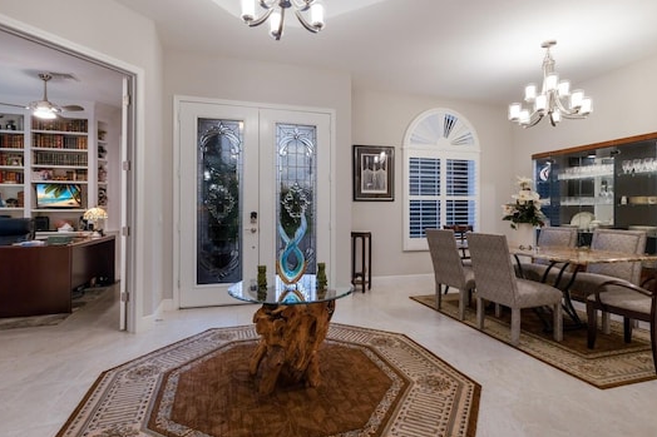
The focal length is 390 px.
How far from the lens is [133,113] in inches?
145

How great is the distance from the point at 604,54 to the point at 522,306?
3.24m

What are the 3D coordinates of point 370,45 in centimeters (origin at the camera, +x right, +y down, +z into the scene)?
(47, -193, 430)

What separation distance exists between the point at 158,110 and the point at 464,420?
393 centimetres

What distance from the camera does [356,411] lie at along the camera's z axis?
241 centimetres

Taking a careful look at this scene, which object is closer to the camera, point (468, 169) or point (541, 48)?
point (541, 48)

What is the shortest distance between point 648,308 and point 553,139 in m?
3.59

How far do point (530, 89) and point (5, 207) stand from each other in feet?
23.9

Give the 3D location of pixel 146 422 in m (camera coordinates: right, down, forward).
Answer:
(-1.05, 1.17, 2.30)

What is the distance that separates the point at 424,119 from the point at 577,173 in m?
2.27

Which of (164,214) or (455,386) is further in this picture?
(164,214)

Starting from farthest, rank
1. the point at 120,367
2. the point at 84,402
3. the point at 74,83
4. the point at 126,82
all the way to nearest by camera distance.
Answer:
the point at 74,83
the point at 126,82
the point at 120,367
the point at 84,402

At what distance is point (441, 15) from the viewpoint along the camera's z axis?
366 cm

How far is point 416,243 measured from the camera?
242 inches

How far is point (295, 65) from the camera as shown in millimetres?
4841

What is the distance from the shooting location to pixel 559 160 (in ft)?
18.3

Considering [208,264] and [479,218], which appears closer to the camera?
[208,264]

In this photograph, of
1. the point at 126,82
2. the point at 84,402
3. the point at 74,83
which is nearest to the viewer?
the point at 84,402

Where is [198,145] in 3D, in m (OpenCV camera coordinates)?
(-1.52, -0.85, 4.56)

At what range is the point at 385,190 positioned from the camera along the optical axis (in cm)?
596

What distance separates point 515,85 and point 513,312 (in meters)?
3.66

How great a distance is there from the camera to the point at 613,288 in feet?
11.8

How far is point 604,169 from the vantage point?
16.0 ft
